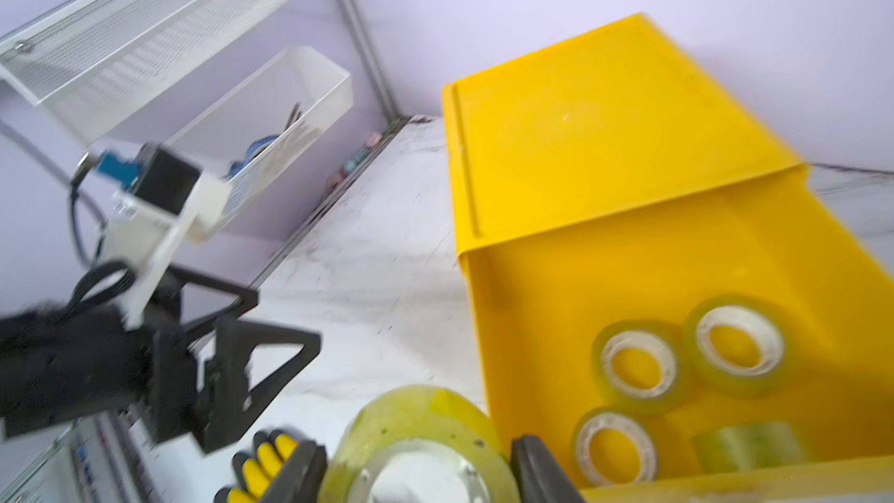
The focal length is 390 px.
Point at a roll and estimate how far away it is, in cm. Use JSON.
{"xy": [419, 420], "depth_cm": 7.8}
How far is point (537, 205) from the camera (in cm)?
24.4
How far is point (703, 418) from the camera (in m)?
0.20
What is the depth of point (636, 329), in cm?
22.6
